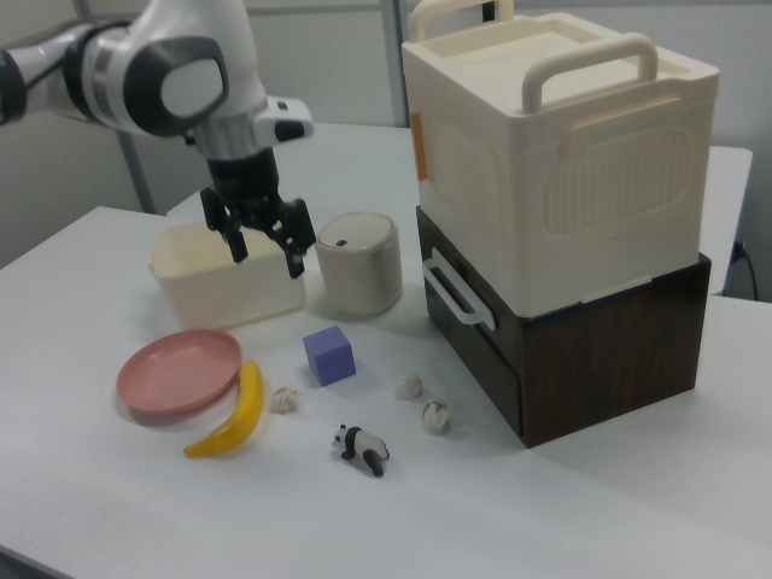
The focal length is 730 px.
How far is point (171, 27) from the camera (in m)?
0.681
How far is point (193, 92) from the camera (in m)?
0.690
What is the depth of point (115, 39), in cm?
68.3
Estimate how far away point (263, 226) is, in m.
0.854
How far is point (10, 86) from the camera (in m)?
0.673
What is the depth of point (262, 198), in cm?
83.9
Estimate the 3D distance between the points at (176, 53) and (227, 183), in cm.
17.4
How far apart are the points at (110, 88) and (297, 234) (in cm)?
25.7
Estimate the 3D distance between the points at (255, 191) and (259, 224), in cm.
5.0
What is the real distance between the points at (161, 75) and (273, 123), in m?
0.150
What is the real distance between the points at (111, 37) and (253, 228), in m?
0.268
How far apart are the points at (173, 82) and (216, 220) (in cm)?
26.0
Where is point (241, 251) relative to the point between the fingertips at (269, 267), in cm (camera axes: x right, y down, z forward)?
-3.8, -2.1, 1.6
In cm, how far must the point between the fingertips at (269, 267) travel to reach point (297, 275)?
4.9
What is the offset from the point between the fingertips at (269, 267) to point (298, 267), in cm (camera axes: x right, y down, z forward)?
4.1, 0.1, -4.1
